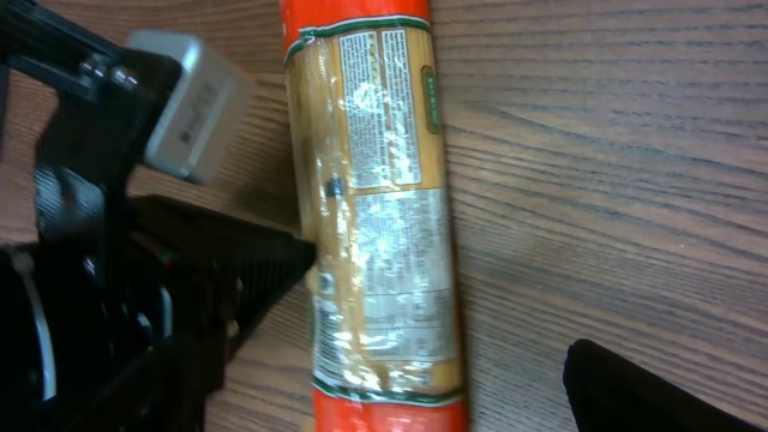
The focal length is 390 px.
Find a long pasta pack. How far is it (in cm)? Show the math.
Pixel: (366, 132)
Edges: (301, 221), (447, 209)
Size in the image = √((447 − 301)² + (221 − 209)²) = 146 px
Physical size ≈ 7.8 cm
Distance = focal length × physical size ÷ size in the image = 390 × 7.8 ÷ 146 = 20.8 cm
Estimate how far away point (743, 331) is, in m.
0.16
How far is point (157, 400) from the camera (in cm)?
8.1
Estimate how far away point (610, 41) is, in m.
0.18
